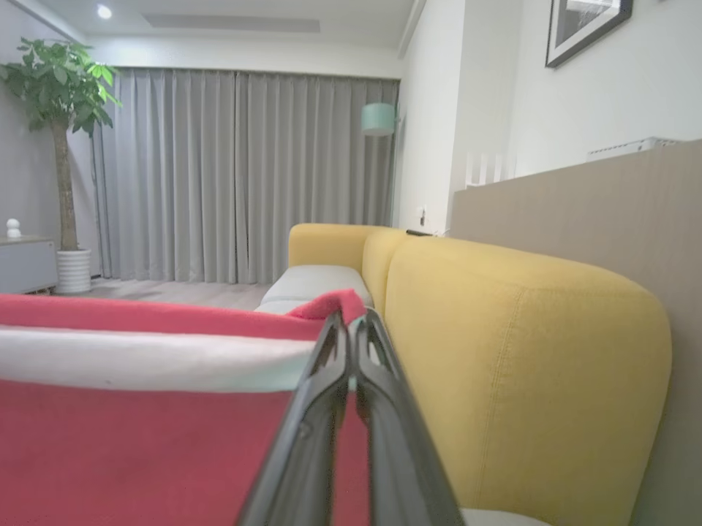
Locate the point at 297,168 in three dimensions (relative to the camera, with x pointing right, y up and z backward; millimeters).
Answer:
(-510, 907, -3562)

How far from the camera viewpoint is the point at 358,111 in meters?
3.525

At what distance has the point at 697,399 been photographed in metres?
0.505

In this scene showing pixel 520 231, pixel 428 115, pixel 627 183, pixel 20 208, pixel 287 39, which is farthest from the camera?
pixel 287 39

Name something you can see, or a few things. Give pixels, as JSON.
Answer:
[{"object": "garment", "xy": [86, 439]}]

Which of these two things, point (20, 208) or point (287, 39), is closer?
point (20, 208)

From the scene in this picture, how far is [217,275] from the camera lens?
363.8 cm

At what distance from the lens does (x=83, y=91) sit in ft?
8.930

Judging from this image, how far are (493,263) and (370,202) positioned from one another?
299.3 cm

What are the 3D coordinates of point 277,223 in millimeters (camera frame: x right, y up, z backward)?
(-725, 389, -3610)

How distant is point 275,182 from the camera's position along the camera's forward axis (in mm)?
3567

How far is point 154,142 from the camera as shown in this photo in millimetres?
3473

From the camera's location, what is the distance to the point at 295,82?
11.398ft

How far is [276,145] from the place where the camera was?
3.529 m

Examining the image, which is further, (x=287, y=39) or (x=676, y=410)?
(x=287, y=39)

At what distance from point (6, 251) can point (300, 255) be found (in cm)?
186.6

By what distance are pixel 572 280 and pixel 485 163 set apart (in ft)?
4.147

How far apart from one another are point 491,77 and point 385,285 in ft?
3.537
